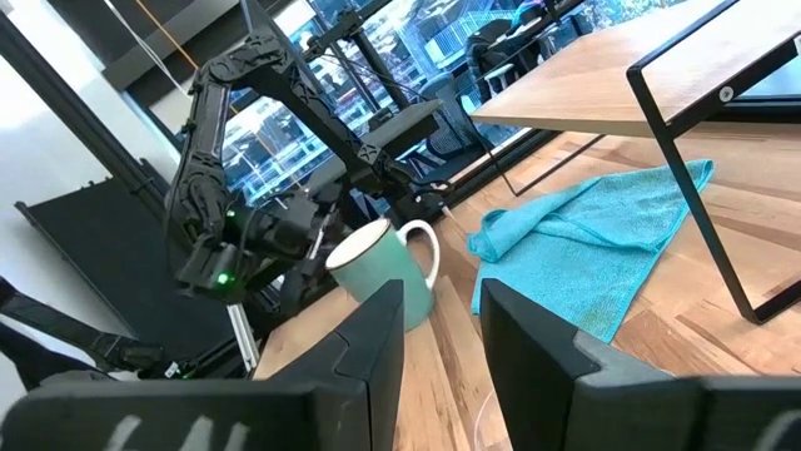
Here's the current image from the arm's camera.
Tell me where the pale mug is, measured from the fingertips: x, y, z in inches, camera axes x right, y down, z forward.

-1.5, 1.3, 14.8

